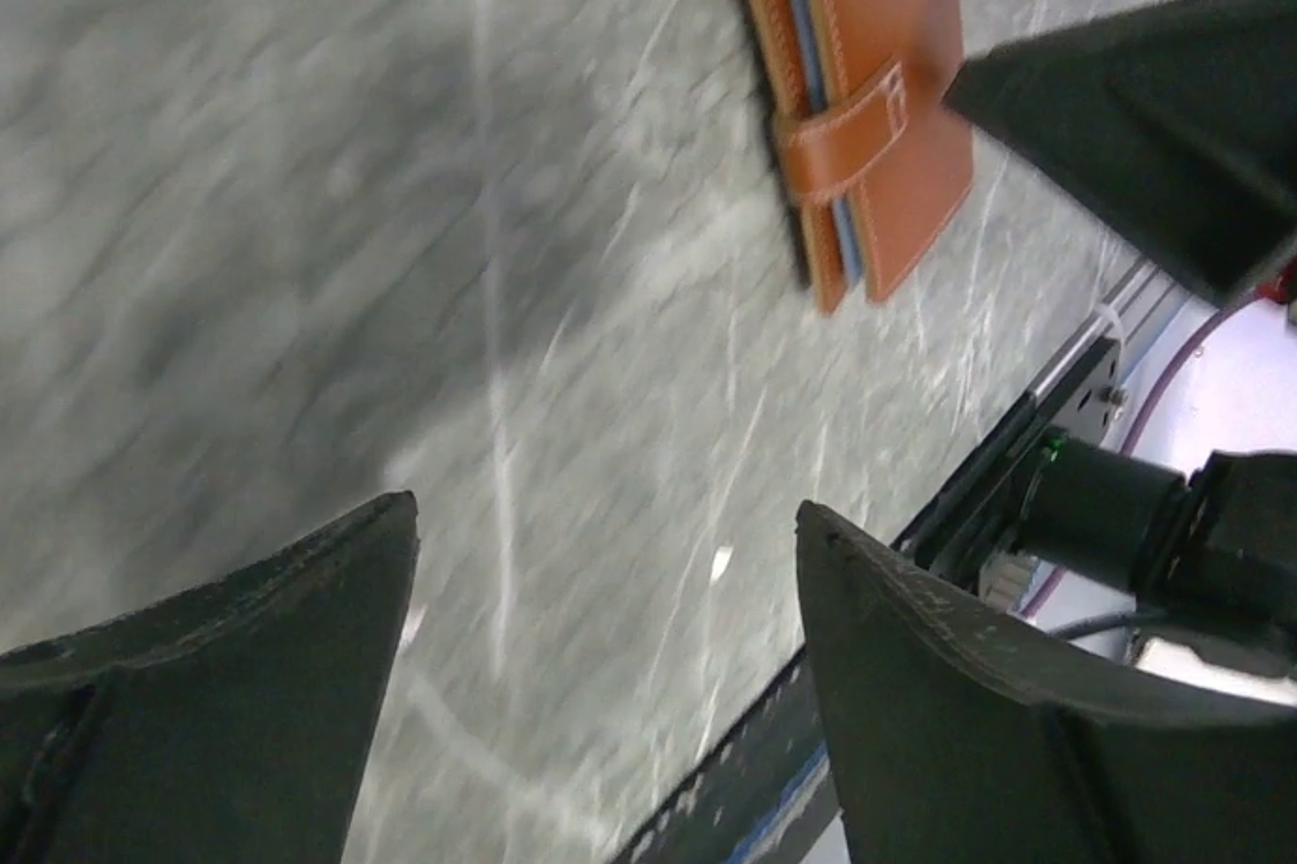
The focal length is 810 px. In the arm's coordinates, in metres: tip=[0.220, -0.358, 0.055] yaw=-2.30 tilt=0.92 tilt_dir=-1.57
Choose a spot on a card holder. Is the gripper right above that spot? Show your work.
Card holder: pixel (857, 21)
Spot straight below the gripper: (484, 456)
Offset right in the picture ≈ 0.092 m
Offset up in the picture ≈ 0.093 m
Picture right, in the arm's axes = (cos(yaw), sin(yaw)) = (cos(-2.30), sin(-2.30)) = (-0.666, -0.746)
Picture up, in the arm's axes = (-sin(yaw), cos(yaw)) = (0.746, -0.666)
Move = offset right × picture right + offset up × picture up = 0.092 × (-0.666, -0.746) + 0.093 × (0.746, -0.666) = (0.008, -0.131) m
Goal = tip + move = (0.220, -0.358) + (0.008, -0.131) = (0.228, -0.489) m
Length of the move = √(0.008² + (-0.131)²) = 0.131 m
Lined up (within 0.02 m)? 0.131 ≥ 0.02, so no
